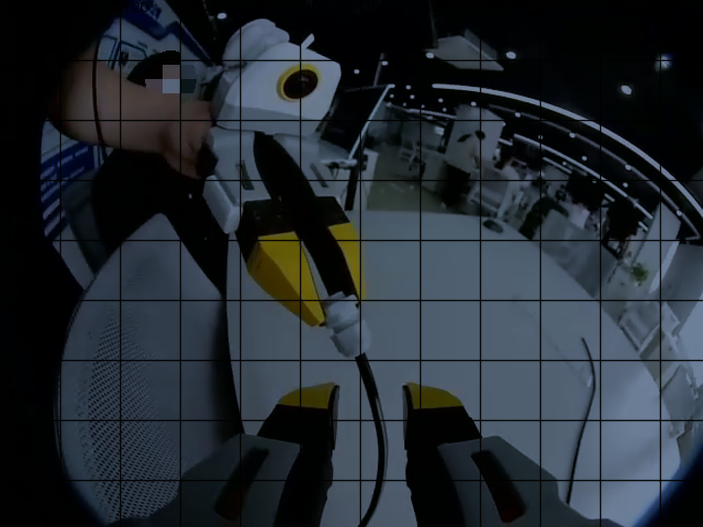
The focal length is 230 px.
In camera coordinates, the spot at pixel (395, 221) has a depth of 26.4 inches.
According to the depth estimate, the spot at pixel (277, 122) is 4.7 inches from the camera.
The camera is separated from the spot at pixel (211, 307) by 11.1 inches.
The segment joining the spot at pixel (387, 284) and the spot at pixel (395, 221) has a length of 12.2 inches.
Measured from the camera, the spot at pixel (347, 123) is 24.0 inches away.
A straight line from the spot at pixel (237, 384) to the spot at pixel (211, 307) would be 4.9 inches long.
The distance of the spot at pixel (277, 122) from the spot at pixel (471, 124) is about 224.5 inches.
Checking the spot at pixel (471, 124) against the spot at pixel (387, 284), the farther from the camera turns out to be the spot at pixel (471, 124).
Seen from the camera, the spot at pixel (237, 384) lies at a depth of 8.5 inches.
